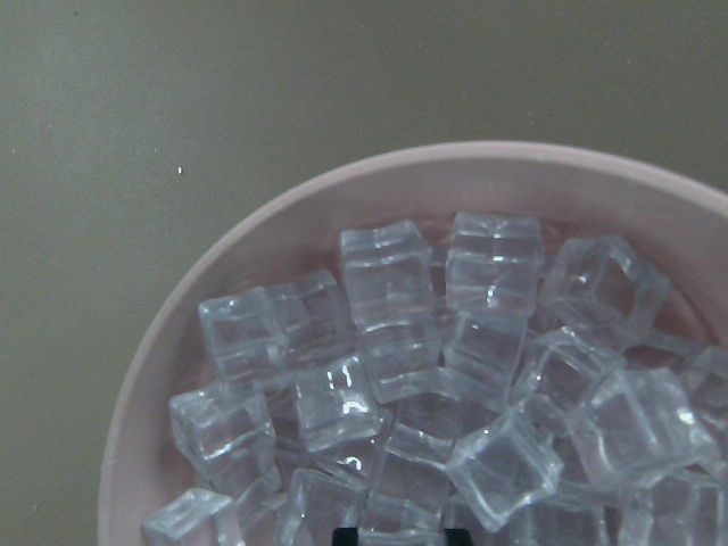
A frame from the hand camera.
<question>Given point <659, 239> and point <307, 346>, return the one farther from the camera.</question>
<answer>point <307, 346></answer>
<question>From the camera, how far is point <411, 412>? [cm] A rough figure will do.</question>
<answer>approximately 16 cm</answer>
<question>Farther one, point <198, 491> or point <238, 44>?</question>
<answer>point <238, 44></answer>
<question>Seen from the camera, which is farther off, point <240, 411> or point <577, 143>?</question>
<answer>point <577, 143></answer>
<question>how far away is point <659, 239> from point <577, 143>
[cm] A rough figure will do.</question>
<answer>approximately 8 cm</answer>
